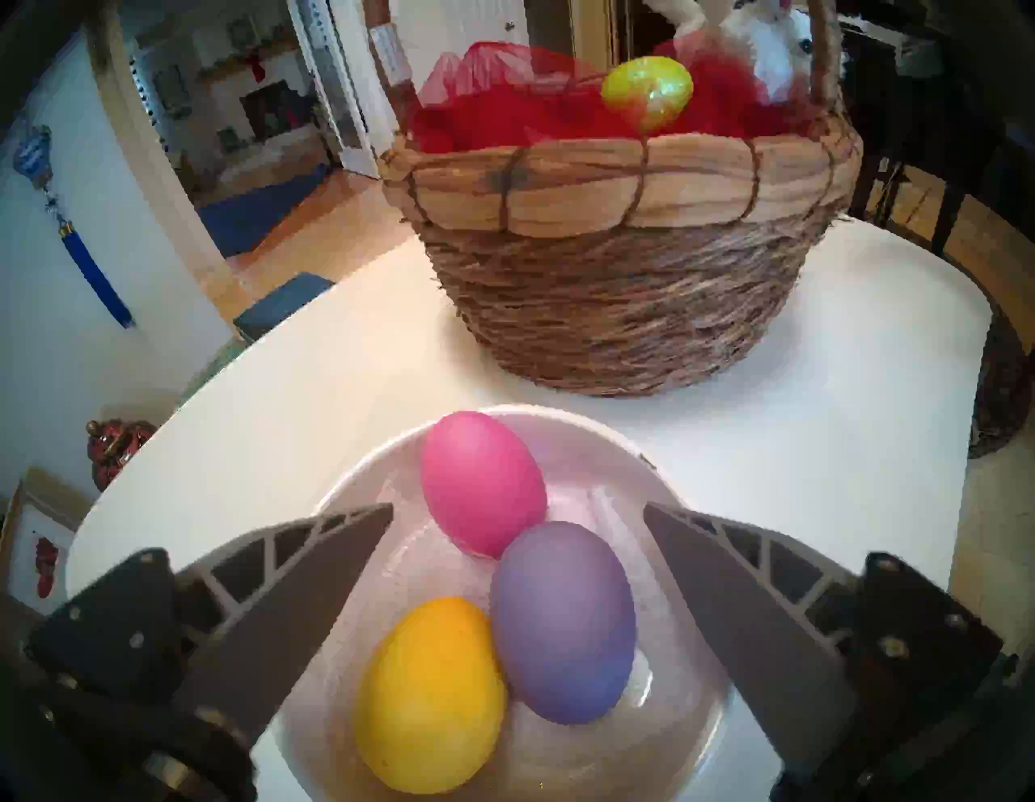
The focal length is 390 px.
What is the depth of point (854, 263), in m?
0.265
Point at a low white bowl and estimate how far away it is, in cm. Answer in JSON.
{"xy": [582, 494], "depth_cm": 15.4}
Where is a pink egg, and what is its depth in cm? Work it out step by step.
Position in the image: (482, 482)
Opposite edges: (433, 518), (524, 443)
Size in the image = sqrt((524 - 433)**2 + (518 - 443)**2) = 118 px
True size ~ 3.9 cm
Distance from the camera = focal length * true size / size in the image = 390 * 3.9 / 118 = 12.9 cm
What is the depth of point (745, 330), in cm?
17.4
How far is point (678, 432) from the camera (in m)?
0.194
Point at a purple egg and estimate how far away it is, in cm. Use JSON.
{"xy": [564, 621], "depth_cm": 9.6}
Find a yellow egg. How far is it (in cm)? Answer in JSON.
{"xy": [431, 693], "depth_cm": 8.9}
